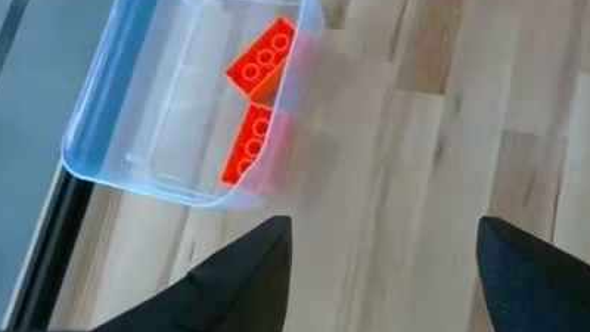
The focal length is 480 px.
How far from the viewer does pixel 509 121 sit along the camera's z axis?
12.47 inches

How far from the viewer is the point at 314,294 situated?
334mm

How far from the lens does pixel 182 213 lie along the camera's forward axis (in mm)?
386

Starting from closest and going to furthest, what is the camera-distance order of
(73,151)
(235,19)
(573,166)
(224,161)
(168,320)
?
1. (168,320)
2. (573,166)
3. (73,151)
4. (224,161)
5. (235,19)

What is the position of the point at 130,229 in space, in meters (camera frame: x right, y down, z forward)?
(-0.129, 0.050, 0.398)

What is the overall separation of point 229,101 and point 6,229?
1419 millimetres

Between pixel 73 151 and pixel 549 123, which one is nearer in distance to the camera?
pixel 549 123

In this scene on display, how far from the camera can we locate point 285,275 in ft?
0.33

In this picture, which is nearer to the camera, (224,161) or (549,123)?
(549,123)

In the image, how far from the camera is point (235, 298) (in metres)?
0.07

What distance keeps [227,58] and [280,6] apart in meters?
0.06

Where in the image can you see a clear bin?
[192, 64]

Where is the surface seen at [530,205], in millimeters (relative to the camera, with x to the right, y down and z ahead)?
(155, 26, 300)

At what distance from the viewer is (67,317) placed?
39.8 centimetres

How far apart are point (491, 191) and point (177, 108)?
25.7cm

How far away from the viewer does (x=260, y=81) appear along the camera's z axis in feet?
1.21

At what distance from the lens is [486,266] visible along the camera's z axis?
3.75 inches

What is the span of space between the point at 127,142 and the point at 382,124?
0.704ft
